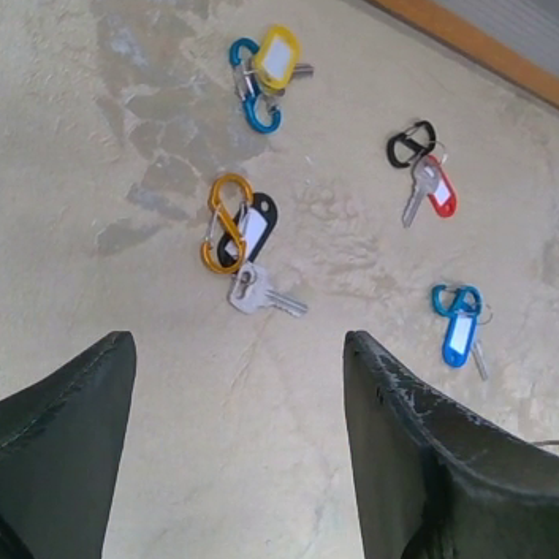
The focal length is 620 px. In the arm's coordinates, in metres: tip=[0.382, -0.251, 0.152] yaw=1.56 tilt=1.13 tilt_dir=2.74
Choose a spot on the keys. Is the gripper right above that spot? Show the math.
Keys: pixel (265, 298)
Spot straight below the gripper: (39, 342)
Offset right in the image ≈ 0.116 m
Offset up in the image ≈ 0.022 m
Image right, in the arm's axes = (cos(yaw), sin(yaw)) = (cos(1.56), sin(1.56)) = (0.011, 1.000)
Image up, in the arm's axes = (-sin(yaw), cos(yaw)) = (-1.000, 0.011)
Move = offset right * image right + offset up * image up = 0.116 * (0.011, 1.000) + 0.022 * (-1.000, 0.011) = (-0.021, 0.116) m
Target = tip + move = (0.382, -0.251) + (-0.021, 0.116) = (0.361, -0.135) m
Distance to move = sqrt((-0.021)^2 + 0.116^2) = 0.118 m
Lined up (within 0.02 m)? 0.118 >= 0.02, so no
